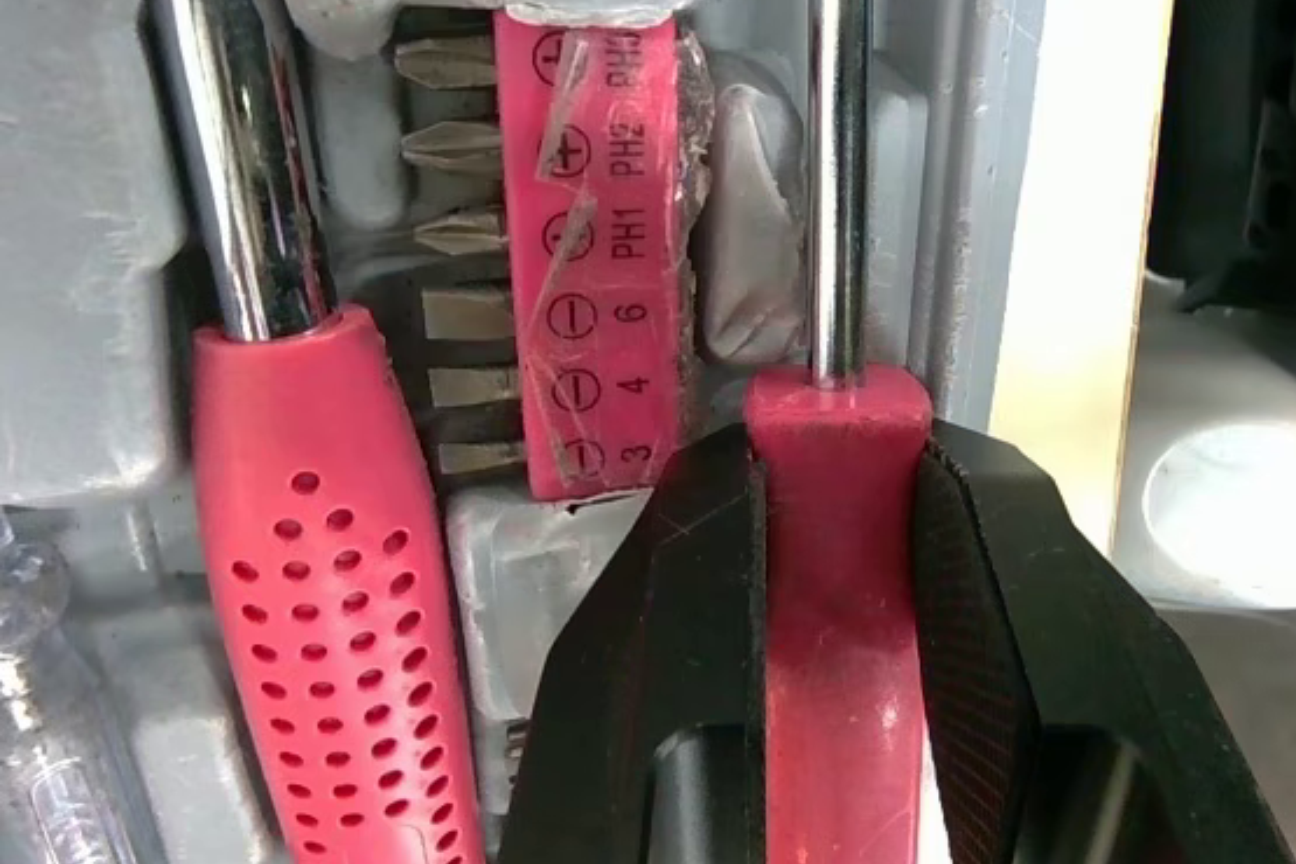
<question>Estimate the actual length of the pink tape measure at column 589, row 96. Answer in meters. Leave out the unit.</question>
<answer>0.045</answer>
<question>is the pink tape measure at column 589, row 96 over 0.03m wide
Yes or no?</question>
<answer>No</answer>
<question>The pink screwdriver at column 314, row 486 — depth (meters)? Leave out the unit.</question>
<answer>0.085</answer>
